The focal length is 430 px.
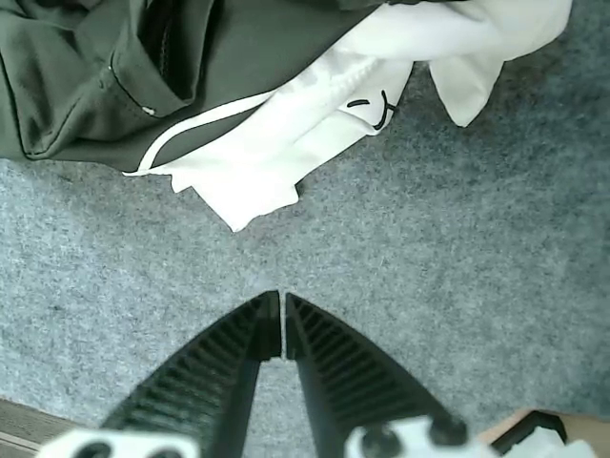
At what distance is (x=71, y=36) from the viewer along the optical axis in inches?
7.51

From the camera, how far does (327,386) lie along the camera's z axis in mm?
93

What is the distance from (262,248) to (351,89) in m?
0.098

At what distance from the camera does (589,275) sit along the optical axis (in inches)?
8.08

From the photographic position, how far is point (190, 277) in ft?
0.801

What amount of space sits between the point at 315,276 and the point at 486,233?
8.8cm

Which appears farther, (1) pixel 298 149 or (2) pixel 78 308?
(2) pixel 78 308

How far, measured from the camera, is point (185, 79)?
0.179m

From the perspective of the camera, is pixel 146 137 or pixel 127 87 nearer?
pixel 127 87

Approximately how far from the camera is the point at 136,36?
0.510 ft

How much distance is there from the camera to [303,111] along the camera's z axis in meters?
0.177

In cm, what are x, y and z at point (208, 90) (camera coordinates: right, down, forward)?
(-4.0, -5.8, 18.0)

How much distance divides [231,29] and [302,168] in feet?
0.227

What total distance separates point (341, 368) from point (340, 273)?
5.10 inches

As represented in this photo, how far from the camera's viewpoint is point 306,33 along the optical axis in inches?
6.22

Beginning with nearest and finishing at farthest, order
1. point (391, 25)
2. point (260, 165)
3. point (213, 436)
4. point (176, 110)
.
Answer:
point (213, 436) < point (391, 25) < point (176, 110) < point (260, 165)

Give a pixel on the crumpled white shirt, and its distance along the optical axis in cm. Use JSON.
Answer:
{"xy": [305, 142], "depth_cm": 20.2}

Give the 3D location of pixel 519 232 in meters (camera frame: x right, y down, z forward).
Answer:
(0.104, 0.001, 0.207)
